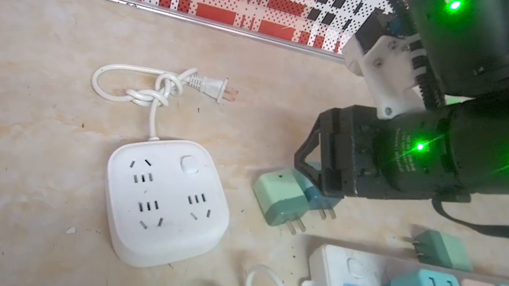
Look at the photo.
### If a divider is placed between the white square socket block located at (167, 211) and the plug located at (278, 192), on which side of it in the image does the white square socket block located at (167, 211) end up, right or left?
left

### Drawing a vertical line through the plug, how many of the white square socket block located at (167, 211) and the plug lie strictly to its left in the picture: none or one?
one

